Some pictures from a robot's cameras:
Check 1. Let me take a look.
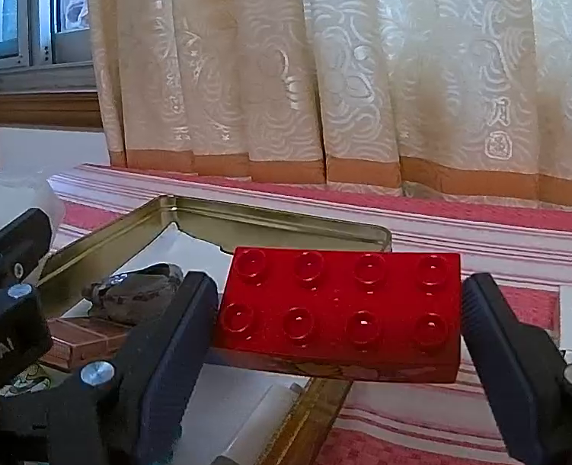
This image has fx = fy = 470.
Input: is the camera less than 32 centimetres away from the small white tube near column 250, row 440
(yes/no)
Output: yes
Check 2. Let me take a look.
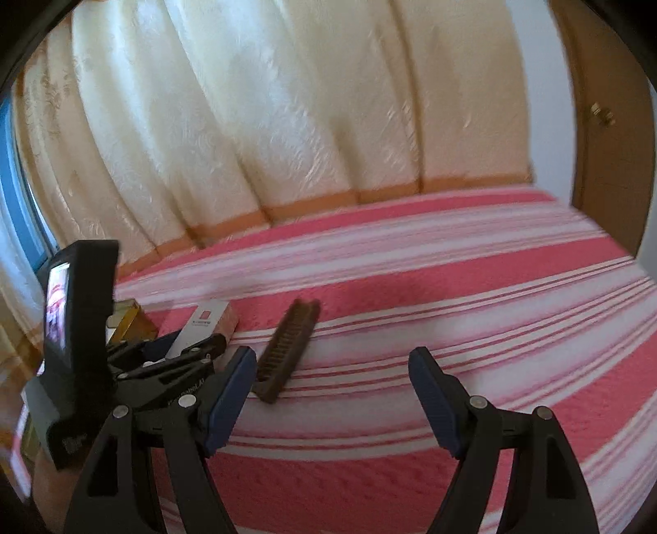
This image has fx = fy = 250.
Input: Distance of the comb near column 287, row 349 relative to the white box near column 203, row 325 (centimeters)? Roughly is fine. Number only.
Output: 9
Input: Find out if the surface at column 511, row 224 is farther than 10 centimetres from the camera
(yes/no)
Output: yes
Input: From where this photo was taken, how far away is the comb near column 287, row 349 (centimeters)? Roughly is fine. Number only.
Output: 18
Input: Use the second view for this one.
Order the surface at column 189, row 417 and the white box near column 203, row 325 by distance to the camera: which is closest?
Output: surface at column 189, row 417
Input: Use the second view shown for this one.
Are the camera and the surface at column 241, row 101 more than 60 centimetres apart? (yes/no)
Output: no
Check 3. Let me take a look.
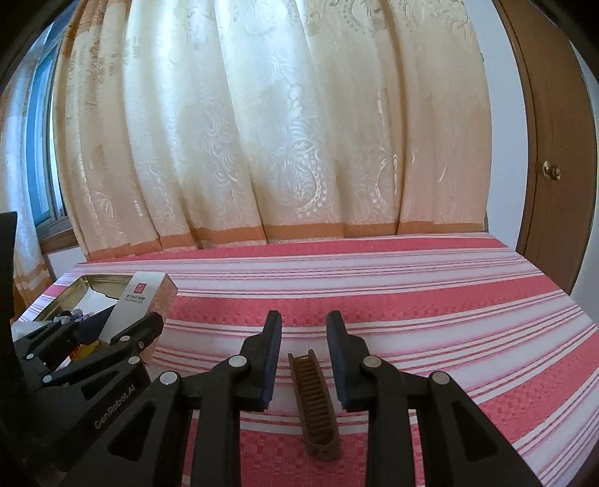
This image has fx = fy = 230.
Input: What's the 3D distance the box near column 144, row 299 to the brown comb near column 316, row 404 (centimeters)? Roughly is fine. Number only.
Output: 15
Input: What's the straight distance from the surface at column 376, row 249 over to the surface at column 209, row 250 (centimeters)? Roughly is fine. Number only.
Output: 33
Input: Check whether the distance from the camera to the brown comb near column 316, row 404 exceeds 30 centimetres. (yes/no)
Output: no
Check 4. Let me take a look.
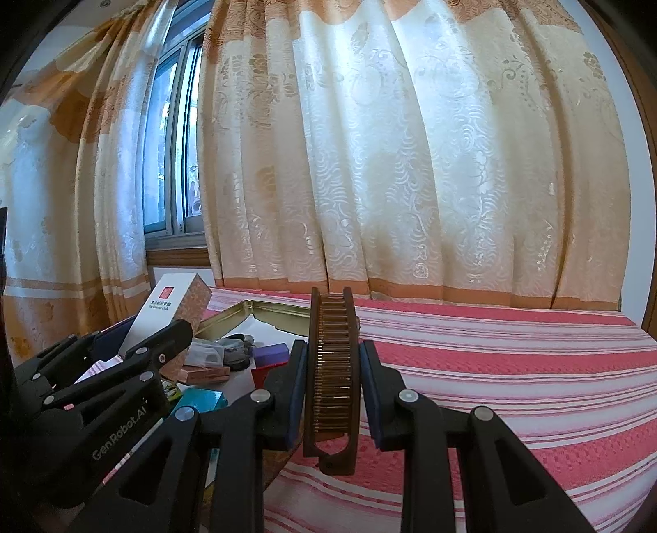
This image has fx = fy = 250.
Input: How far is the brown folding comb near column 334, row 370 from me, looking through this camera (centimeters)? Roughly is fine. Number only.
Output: 11
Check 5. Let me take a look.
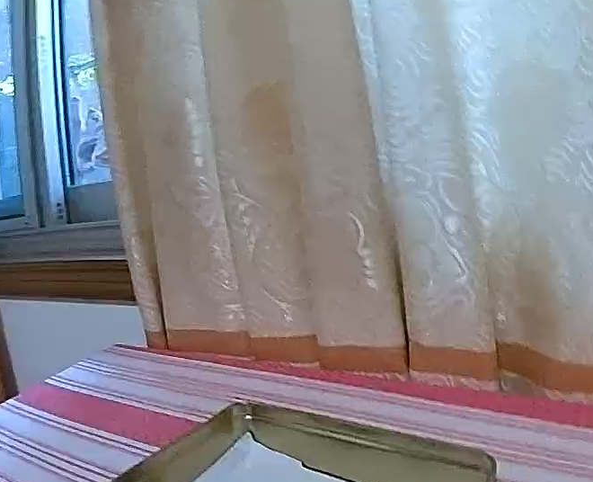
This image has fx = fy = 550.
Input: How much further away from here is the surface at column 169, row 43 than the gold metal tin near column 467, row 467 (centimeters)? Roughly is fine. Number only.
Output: 26
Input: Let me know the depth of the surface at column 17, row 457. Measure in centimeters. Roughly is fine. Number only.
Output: 42
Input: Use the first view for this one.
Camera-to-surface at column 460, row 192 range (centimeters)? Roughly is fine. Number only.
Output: 49
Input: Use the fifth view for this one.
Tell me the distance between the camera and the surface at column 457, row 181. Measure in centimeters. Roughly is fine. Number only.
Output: 46
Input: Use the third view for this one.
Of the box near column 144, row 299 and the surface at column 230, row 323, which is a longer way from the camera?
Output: surface at column 230, row 323
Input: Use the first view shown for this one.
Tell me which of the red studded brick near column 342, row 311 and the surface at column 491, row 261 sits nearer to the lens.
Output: red studded brick near column 342, row 311
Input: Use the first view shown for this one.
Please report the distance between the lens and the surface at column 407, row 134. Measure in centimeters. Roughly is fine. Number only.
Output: 50
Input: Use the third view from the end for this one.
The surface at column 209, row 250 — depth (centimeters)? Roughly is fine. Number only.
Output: 45
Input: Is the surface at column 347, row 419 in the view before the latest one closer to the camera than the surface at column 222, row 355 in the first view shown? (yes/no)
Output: yes
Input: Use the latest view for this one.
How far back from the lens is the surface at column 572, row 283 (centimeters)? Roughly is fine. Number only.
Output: 44
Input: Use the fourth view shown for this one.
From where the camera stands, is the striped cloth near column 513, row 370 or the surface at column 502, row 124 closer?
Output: striped cloth near column 513, row 370
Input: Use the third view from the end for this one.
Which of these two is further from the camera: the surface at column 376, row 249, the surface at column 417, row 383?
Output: surface at column 376, row 249
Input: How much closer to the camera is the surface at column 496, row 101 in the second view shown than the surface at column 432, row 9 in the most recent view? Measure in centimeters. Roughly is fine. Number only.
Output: 19
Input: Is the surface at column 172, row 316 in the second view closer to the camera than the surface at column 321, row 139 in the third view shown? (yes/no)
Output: yes
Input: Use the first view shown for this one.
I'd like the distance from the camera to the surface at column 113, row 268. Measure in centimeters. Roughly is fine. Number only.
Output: 35
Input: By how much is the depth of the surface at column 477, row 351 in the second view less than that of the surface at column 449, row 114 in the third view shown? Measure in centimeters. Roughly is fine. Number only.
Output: 15
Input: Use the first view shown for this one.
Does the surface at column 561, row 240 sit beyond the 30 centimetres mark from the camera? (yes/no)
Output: yes
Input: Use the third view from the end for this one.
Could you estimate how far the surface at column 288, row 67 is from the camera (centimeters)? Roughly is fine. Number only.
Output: 28
